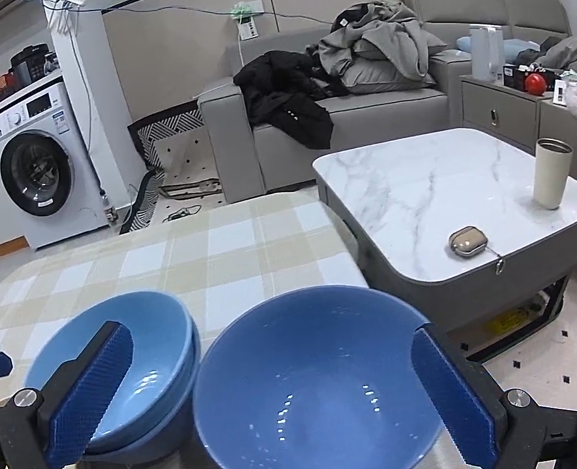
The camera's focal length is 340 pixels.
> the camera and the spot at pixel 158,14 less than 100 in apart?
yes
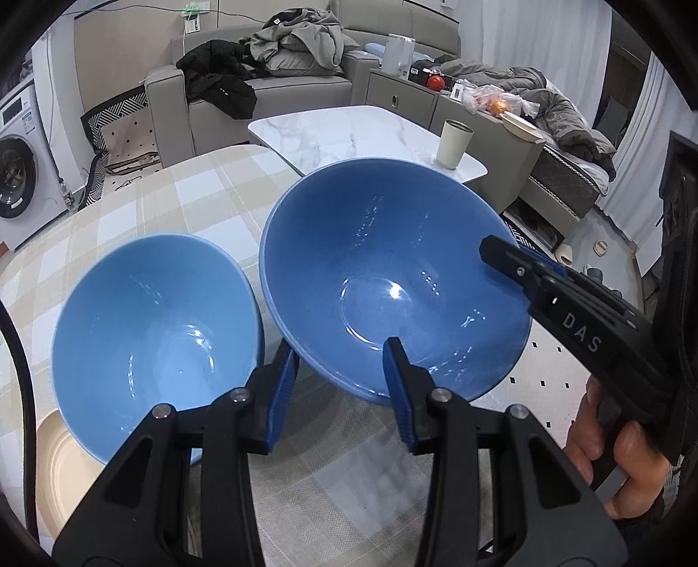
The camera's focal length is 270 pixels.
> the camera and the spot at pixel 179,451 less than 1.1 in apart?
no
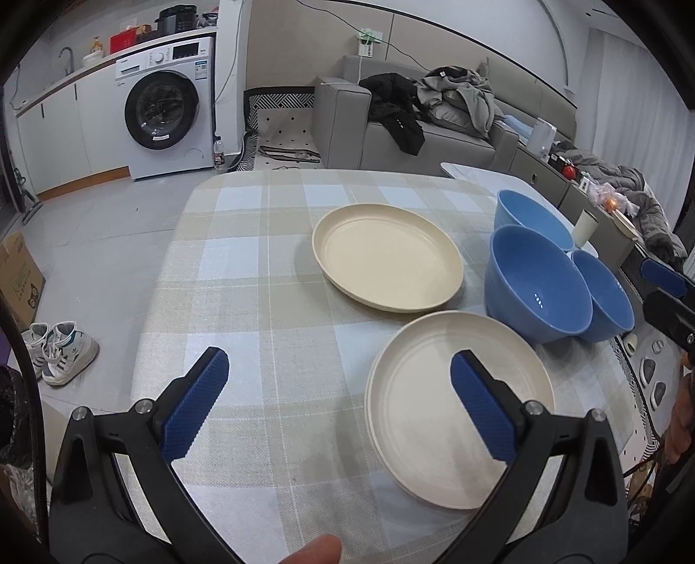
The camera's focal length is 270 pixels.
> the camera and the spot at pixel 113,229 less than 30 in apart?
no
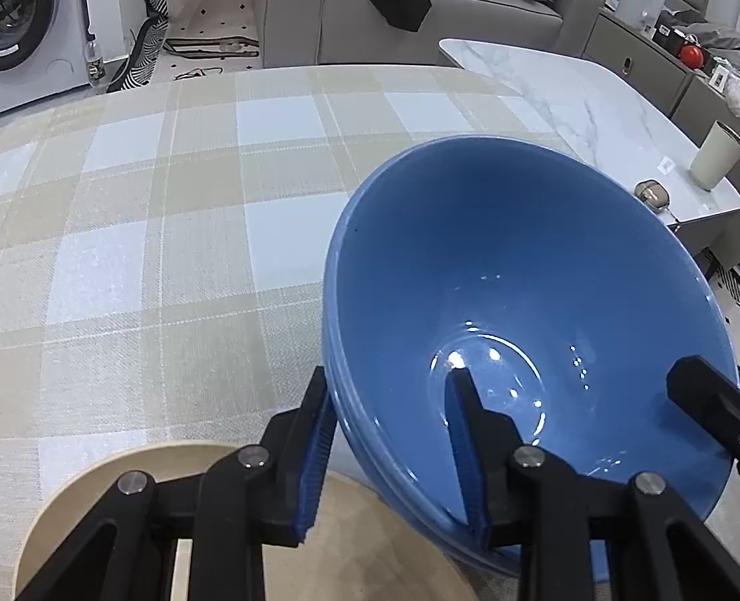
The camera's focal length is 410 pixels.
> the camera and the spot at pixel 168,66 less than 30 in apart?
no
